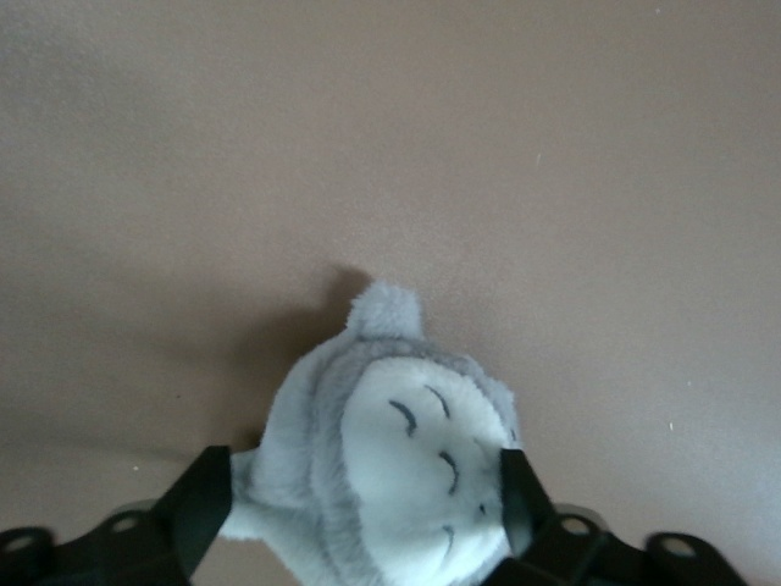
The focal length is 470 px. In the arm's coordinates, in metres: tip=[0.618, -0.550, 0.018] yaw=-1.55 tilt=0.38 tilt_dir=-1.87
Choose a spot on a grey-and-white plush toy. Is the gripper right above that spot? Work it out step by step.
Grey-and-white plush toy: pixel (370, 485)
Going straight down, the gripper lands at: (364, 477)
Offset right in the picture ≈ -0.007 m
Offset up in the picture ≈ 0.015 m
Picture right, in the arm's axes = (cos(yaw), sin(yaw)) = (cos(-1.55), sin(-1.55)) = (0.021, -1.000)
Picture up, in the arm's axes = (-sin(yaw), cos(yaw)) = (1.000, 0.021)
Move = offset right · picture right + offset up · picture up = -0.007 · (0.021, -1.000) + 0.015 · (1.000, 0.021) = (0.015, 0.007) m
Goal = tip + move = (0.618, -0.550) + (0.015, 0.007) = (0.633, -0.543) m
Distance to move = √(0.015² + 0.007²) = 0.017 m
Lined up (within 0.02 m)? 0.017 < 0.02, so yes
